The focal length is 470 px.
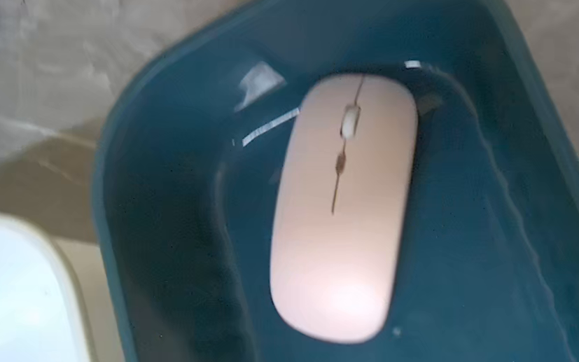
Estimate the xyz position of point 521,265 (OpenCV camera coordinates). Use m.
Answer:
(0.097, 0.033, 0.182)

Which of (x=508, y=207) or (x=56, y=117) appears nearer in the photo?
(x=508, y=207)

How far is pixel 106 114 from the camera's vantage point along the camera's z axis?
11.21 inches

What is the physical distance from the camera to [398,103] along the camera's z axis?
19.9 cm

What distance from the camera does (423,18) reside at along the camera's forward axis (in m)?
0.185

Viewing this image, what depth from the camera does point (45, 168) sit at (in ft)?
0.968

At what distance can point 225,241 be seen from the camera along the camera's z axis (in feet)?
0.766

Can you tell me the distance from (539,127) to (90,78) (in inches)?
9.64

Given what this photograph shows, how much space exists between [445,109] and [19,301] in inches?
9.70

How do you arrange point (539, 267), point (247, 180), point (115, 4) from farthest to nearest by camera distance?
point (115, 4)
point (247, 180)
point (539, 267)

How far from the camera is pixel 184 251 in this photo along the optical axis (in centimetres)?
21.5

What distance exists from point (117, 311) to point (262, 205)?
79 mm

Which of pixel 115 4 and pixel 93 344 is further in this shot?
pixel 115 4

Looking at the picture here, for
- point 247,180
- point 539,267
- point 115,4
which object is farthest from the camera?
point 115,4

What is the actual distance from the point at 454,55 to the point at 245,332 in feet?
0.488

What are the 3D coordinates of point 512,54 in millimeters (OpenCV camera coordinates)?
(71, -37, 142)

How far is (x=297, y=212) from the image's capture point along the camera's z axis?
0.653 ft

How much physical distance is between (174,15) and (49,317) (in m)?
0.168

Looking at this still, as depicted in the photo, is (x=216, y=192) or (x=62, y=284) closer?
(x=62, y=284)

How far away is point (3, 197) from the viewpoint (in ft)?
0.996

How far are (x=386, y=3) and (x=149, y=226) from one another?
0.413 ft

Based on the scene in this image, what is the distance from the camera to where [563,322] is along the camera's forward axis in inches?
6.73

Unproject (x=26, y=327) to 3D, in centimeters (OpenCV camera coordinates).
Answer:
(-14.1, 7.6, 28.0)
